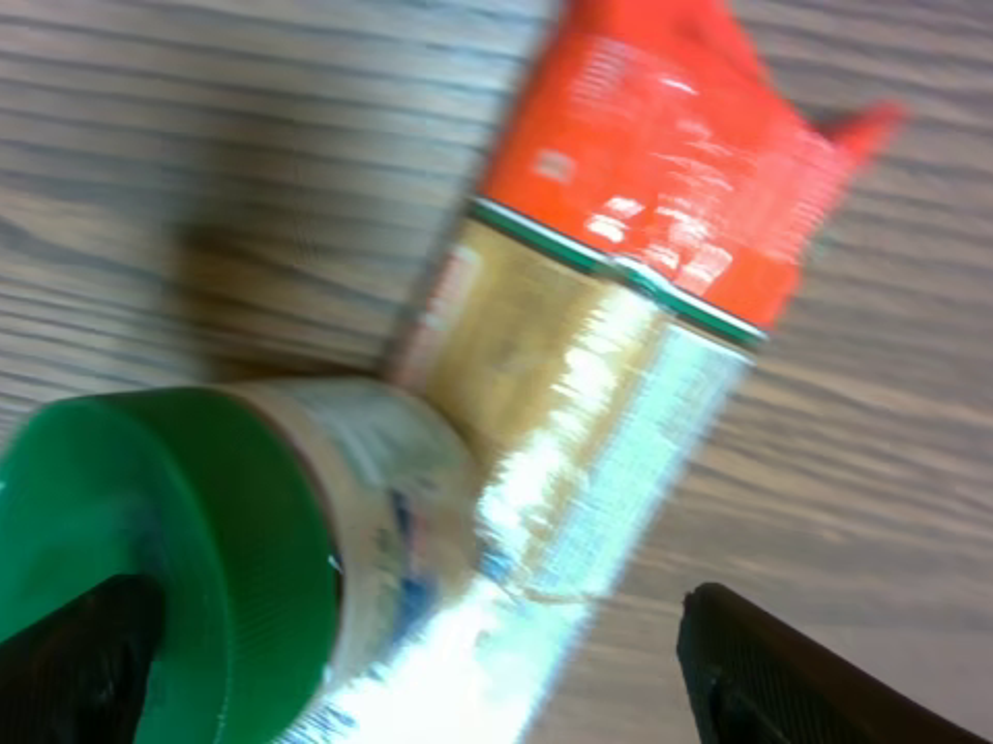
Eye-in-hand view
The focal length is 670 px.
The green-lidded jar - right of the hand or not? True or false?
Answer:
False
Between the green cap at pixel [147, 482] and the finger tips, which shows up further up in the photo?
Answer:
The green cap at pixel [147, 482]
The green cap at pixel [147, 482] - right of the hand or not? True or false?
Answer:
False
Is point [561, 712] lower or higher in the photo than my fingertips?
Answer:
Lower
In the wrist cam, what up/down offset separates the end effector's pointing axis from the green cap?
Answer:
1.8 cm up
